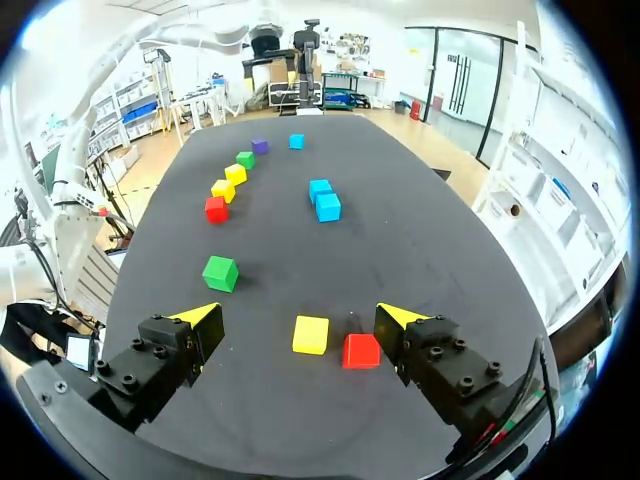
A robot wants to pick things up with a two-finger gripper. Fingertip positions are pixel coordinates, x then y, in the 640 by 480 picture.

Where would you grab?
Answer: [[285, 335], [336, 341]]

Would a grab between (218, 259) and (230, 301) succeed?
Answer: Yes

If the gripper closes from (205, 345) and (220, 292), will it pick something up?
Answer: No

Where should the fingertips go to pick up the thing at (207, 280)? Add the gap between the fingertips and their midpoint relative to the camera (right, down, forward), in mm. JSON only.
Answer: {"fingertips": [[212, 301], [227, 256]], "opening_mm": 66, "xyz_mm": [-106, 55, 239]}

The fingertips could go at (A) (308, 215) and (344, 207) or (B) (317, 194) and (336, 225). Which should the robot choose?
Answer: A

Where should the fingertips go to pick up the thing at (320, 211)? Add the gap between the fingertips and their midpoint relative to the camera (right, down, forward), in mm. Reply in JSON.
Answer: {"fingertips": [[310, 213], [343, 210]], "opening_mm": 53, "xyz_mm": [31, -32, 323]}

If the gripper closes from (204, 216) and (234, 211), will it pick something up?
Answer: Yes

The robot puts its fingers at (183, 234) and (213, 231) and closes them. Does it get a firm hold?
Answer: No

